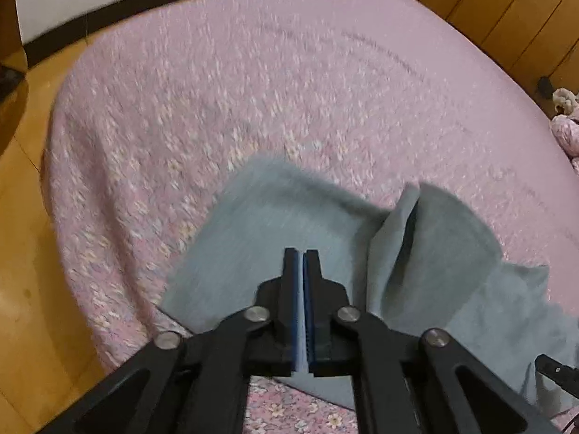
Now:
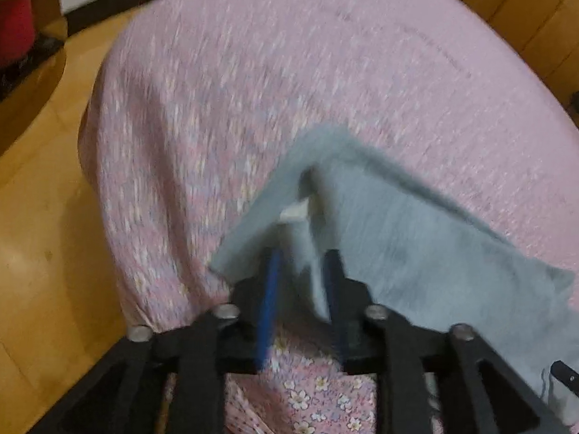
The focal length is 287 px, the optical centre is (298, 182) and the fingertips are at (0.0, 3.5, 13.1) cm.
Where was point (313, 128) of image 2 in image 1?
[249, 160]
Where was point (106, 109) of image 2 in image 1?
[55, 156]
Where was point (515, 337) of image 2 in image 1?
[489, 341]
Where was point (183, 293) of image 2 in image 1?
[142, 332]
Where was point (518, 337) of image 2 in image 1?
[492, 341]
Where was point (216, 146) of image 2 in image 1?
[156, 189]
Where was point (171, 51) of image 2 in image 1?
[111, 93]
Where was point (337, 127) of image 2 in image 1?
[274, 156]
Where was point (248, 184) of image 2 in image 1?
[188, 225]
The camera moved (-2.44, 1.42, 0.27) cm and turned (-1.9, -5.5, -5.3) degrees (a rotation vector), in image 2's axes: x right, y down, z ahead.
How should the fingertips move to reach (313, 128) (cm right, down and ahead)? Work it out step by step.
Same point in image 1: (249, 160)
Lens distortion: small
With the camera's turn undone = (249, 160) rotated by (1.9, 5.5, 5.3) degrees = (279, 148)
Disparity in x = 279 - 313 = -34 px
Pixels from centre = 279 - 298 = -19 px
Depth = (focal length · move right - pixels from centre · move ahead) / disparity = (287 · (-2.44) - (-19) · 0.27) / (-34) = (-700.28 - (-5.13)) / (-34) = -695.15 / (-34) = 20.4 cm
Right of the camera = (x - centre x) · depth / focal length = (313 - 298) · 20.4 / 287 = 1.1 cm
Down from the camera = (y - centre y) · depth / focal length = (128 - 182) · 20.4 / 287 = -3.8 cm
From the fingertips = (right, down, depth) - fingertips = (1.1, -3.8, 20.4) - (0.0, 3.5, 13.1) = (1.1, -7.3, 7.3) cm
Between the fingers? no
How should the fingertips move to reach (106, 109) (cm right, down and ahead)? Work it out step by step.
Same point in image 1: (55, 156)
Lens distortion: too large to triangulate
Depth ≈ 18.1 cm
Right of the camera ≈ -14.9 cm
Down from the camera ≈ -5.7 cm
From the fingertips = (right, down, depth) - fingertips = (-14.9, -5.7, 18.1) - (0.0, 3.5, 13.1) = (-14.9, -9.2, 5.0) cm
Between the fingers? no
